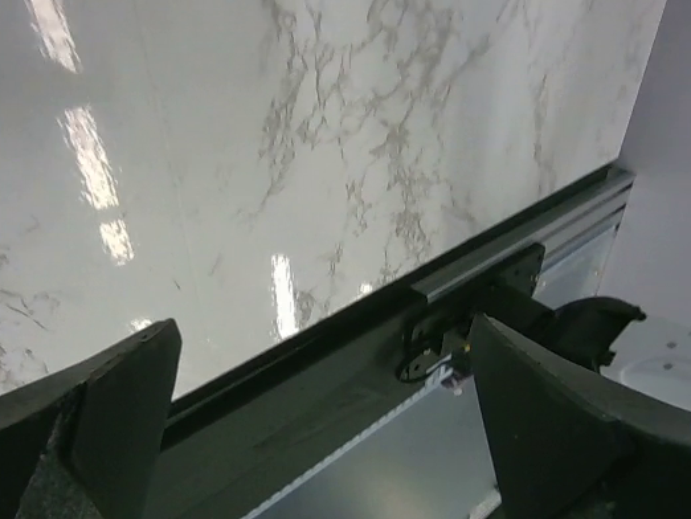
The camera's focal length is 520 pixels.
Is the spot at pixel (x=555, y=450) nearer the camera than the spot at pixel (x=397, y=155), or is it the reverse?
spot at pixel (x=555, y=450)
Who is nearer to the camera, the spot at pixel (x=356, y=317) or the spot at pixel (x=200, y=299)?
spot at pixel (x=200, y=299)
Looking at this photo, what's the depth of the spot at pixel (x=175, y=438), in cm? Leave out the unit.
31.6
